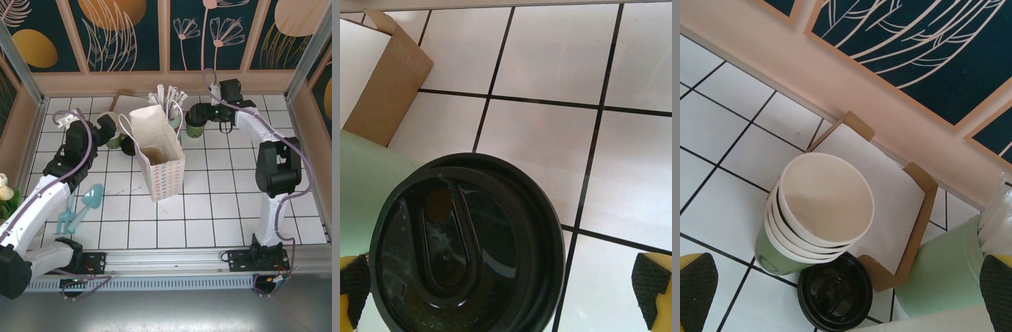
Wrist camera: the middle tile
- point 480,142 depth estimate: 0.25 m
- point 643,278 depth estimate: 0.09 m
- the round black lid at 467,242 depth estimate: 0.10 m
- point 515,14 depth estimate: 0.27 m
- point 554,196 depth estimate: 0.22 m
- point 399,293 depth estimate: 0.11 m
